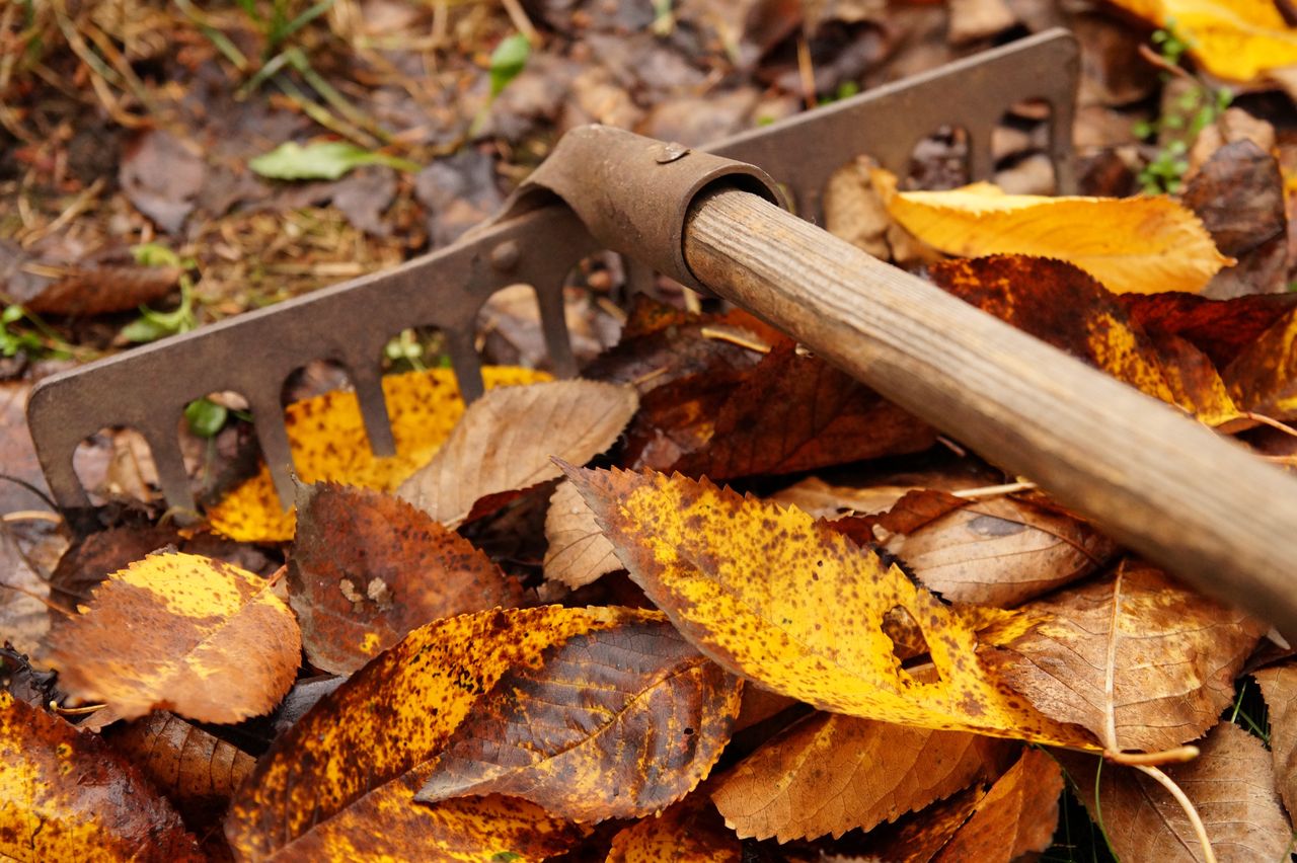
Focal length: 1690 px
Operator: Can you tell how far the curled dry leaf at column 802, row 608 is from the camera? I need it in centimetres. Round it.
Robot: 34 cm or so.
Operator: Which is bigger, really: the green leafy sprout at column 1177, row 120 or the curled dry leaf at column 802, row 608?
Robot: The curled dry leaf, in real size.
Operator: What depth would a depth sensor at the camera report for the green leafy sprout at column 1177, row 120? I need it in centimetres. Round it.
Robot: Close to 55 cm.
Operator: Estimate how far from the lens the metal rake head is. I need it in centimetres. Round it.
Robot: 47 cm, roughly.
